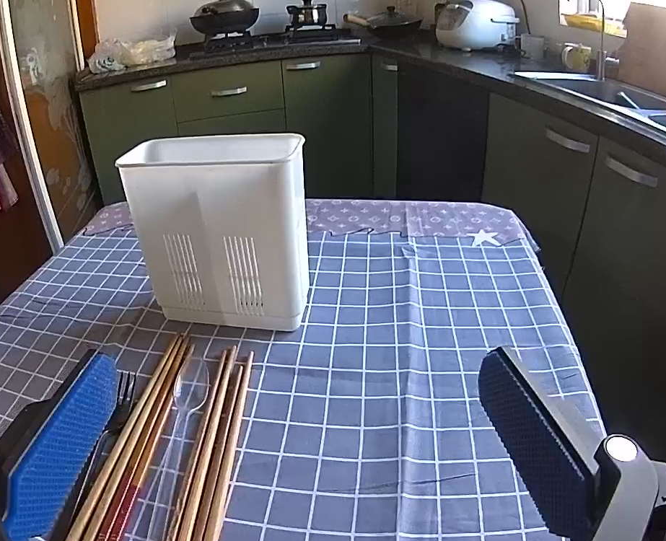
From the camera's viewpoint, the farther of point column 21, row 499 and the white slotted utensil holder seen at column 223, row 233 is the white slotted utensil holder seen at column 223, row 233.
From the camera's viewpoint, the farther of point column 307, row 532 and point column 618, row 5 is point column 618, row 5.
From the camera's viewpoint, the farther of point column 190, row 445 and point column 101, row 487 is point column 190, row 445.
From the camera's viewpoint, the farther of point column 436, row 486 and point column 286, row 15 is point column 286, row 15.
